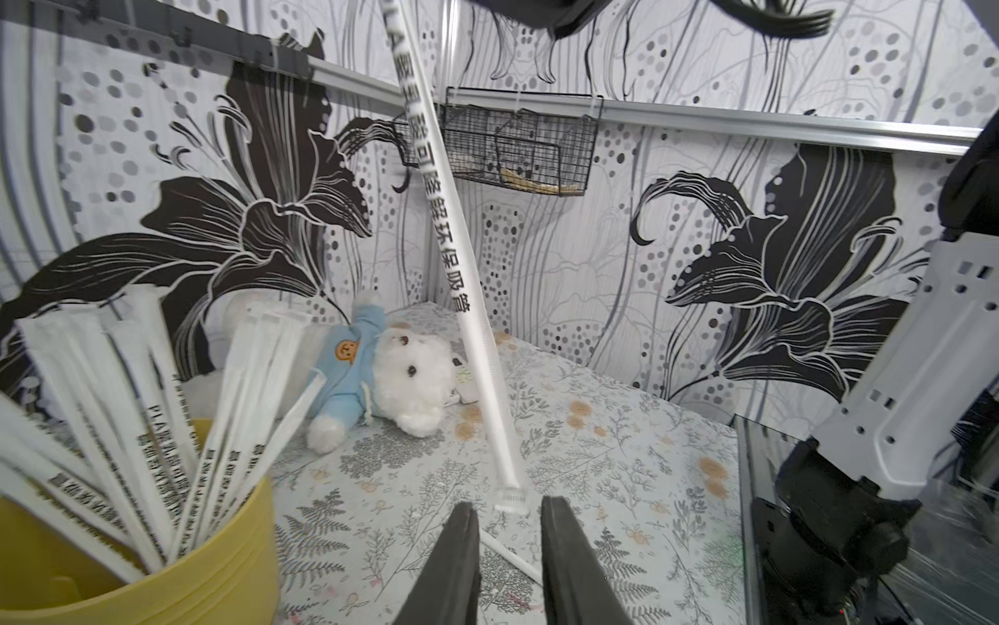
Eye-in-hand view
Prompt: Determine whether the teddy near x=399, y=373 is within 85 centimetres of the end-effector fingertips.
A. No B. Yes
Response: B

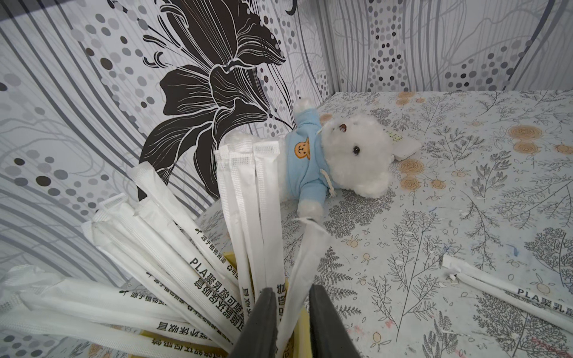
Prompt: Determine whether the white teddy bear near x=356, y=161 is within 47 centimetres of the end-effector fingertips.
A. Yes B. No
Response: A

